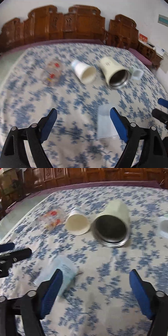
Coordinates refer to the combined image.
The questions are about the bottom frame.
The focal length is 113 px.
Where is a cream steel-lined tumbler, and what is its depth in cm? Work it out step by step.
Position in the image: (112, 226)
Opposite edges: (100, 212), (128, 237)
Span in the image = √((128 − 100)² + (237 − 212)²) = 38 px
True span ≈ 8.7 cm
Distance = focal length × true span / span in the image = 113 × 8.7 / 38 = 25.9 cm
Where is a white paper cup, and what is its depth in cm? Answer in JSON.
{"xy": [77, 224], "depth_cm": 32.8}
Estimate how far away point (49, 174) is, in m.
1.35
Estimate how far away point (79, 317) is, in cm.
17.2
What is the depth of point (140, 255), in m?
0.25
